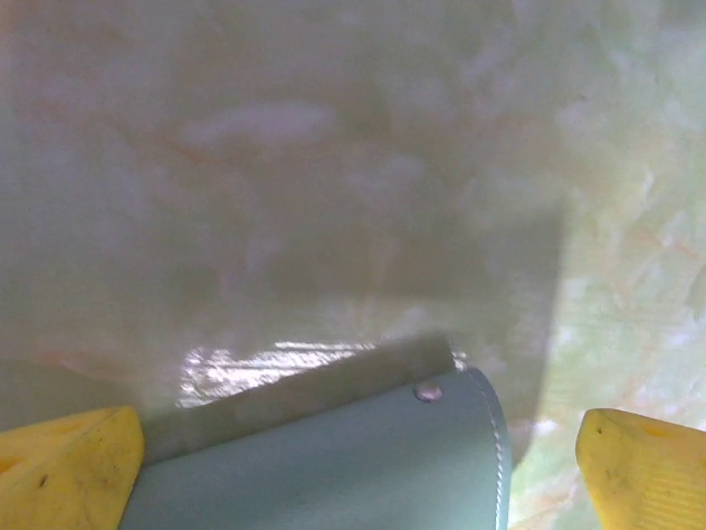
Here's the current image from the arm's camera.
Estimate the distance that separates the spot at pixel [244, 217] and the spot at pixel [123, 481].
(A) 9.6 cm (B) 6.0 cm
B

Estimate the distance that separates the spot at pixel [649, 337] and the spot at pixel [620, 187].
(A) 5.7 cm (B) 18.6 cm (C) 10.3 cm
A

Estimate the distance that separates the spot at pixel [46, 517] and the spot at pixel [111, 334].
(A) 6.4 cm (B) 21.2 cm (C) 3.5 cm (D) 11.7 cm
C

